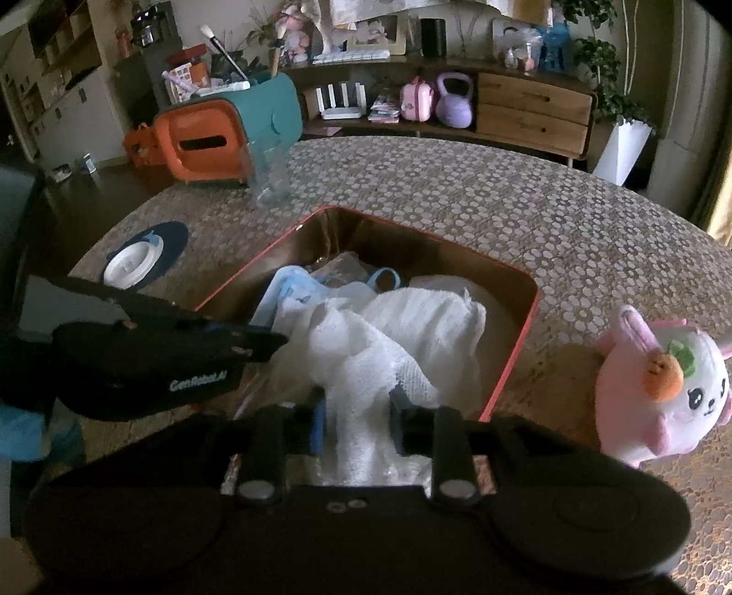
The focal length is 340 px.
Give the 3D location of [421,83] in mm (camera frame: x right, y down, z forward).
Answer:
(281, -1042, 1281)

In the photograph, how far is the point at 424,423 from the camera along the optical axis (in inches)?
3.70

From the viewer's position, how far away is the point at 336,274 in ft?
0.866

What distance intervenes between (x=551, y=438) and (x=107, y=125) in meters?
3.442

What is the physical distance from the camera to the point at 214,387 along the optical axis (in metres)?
0.131

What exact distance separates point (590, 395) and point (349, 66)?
1.778 m

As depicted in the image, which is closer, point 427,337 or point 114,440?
point 427,337

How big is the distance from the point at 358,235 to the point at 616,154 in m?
1.512

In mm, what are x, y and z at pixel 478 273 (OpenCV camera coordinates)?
(82, -27, 225)

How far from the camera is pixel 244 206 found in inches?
16.48

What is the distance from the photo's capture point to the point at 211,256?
354mm

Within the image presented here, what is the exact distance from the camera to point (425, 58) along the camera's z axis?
1.287 metres

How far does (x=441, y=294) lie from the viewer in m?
0.199

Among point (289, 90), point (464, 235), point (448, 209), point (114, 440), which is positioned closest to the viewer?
point (114, 440)

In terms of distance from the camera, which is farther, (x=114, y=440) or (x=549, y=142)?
(x=549, y=142)

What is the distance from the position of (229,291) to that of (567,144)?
1.542 metres

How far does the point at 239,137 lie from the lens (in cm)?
38.0

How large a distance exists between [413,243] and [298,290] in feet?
0.300

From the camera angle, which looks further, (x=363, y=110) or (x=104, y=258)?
(x=363, y=110)

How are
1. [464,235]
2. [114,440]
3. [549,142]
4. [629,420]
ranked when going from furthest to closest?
[549,142] → [464,235] → [114,440] → [629,420]

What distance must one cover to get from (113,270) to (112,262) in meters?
0.017

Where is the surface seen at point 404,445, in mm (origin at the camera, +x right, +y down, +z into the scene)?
(13, 40, 97)

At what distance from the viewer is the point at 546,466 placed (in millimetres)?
59
